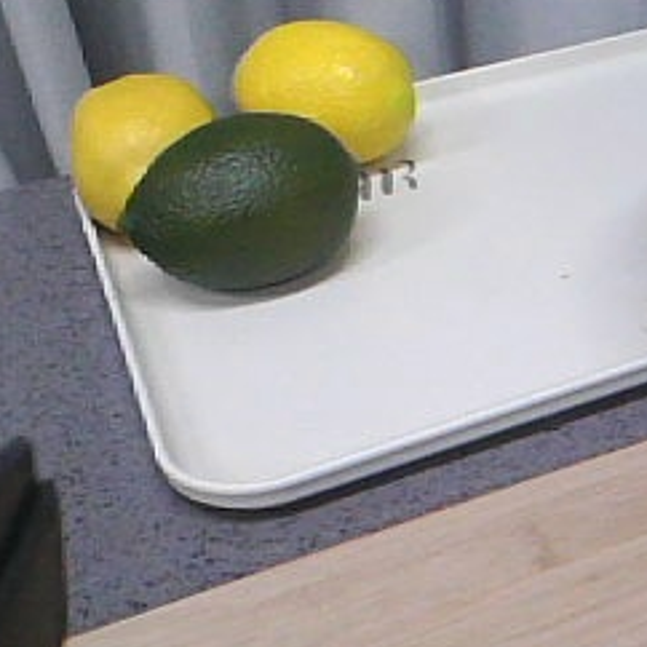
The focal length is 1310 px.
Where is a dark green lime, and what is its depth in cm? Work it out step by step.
Pixel: (241, 207)
Edges: (129, 201), (356, 201)
Apparent size = 356 - 129 = 227 px
Actual size ≈ 8.1 cm
Distance = focal length · actual size / apparent size = 1310 · 8.1 / 227 = 46.7 cm
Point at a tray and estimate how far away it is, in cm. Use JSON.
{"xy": [605, 215], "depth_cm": 52.6}
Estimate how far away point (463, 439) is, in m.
0.40
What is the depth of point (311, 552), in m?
0.37
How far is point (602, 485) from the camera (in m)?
0.36
